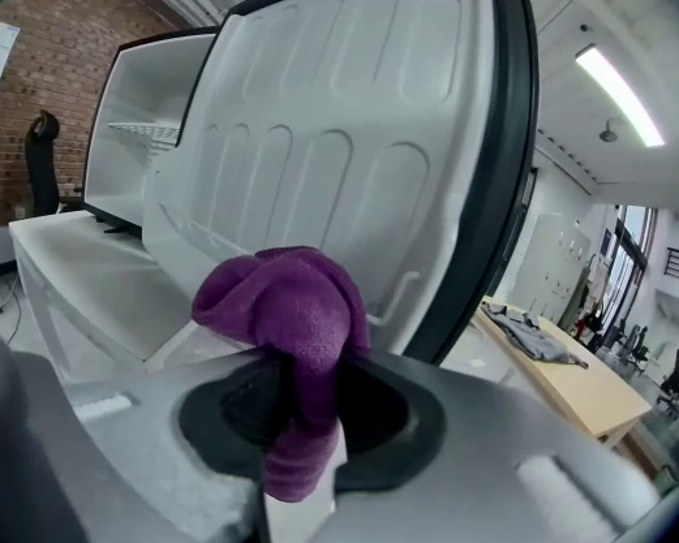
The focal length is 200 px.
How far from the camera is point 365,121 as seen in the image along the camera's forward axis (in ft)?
0.411

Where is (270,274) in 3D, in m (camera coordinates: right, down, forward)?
(-0.035, 0.002, 0.097)

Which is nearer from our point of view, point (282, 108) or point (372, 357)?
point (372, 357)

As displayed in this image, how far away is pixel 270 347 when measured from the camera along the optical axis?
9.3 cm

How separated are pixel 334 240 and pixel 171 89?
737mm

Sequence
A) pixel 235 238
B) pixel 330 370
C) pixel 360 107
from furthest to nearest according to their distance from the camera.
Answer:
pixel 235 238 > pixel 360 107 > pixel 330 370

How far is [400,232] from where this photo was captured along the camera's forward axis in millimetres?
133

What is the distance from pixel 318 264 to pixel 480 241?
0.103 metres

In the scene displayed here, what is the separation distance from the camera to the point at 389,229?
135mm

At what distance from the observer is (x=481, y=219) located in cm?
11.0

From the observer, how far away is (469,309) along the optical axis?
5.15 inches

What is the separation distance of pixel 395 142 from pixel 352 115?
4.2 cm

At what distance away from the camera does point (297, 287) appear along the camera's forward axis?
9.7cm

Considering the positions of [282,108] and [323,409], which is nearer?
[323,409]

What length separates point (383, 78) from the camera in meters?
0.112

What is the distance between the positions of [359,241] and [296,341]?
85 mm

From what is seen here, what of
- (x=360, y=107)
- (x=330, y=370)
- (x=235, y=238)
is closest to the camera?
(x=330, y=370)

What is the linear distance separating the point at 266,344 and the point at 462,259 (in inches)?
4.99

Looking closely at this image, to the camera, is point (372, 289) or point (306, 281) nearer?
point (306, 281)

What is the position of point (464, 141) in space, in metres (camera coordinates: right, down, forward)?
(0.079, -0.076, 0.097)

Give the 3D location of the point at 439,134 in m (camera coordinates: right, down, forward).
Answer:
(0.071, -0.089, 0.110)

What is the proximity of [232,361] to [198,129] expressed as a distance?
0.940 ft

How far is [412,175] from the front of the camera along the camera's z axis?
0.123 meters
